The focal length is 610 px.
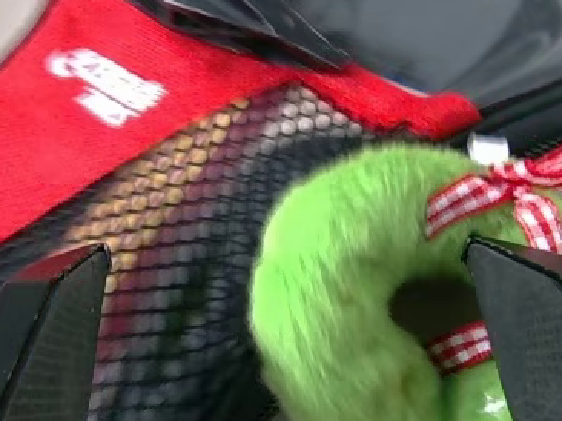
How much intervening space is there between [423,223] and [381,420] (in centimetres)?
3.5

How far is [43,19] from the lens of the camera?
0.546ft

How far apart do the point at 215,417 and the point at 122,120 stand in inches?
2.81

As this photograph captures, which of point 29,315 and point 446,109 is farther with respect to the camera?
point 446,109

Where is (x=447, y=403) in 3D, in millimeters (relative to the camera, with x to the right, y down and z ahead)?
(29, 34, 110)

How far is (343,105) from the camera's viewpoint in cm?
13.4

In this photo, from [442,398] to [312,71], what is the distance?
0.240 feet

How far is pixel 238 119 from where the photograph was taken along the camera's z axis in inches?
5.38

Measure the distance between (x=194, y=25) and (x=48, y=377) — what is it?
9.1 cm

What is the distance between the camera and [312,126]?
0.134m

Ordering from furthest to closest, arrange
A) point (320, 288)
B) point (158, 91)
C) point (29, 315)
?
point (158, 91) → point (320, 288) → point (29, 315)

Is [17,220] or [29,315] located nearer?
[29,315]

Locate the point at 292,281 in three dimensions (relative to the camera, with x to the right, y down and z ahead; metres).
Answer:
(0.002, 0.012, 0.104)

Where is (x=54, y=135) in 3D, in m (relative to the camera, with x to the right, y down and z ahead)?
(-0.055, -0.018, 0.144)

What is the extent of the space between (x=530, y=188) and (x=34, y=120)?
0.369ft

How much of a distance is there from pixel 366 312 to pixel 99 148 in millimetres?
74

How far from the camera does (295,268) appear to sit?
105 millimetres

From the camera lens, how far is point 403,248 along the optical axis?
112 millimetres

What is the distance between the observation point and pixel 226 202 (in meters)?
0.128

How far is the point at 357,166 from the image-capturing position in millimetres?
114

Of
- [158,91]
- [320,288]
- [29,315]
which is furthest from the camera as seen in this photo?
[158,91]

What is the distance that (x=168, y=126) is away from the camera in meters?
0.139
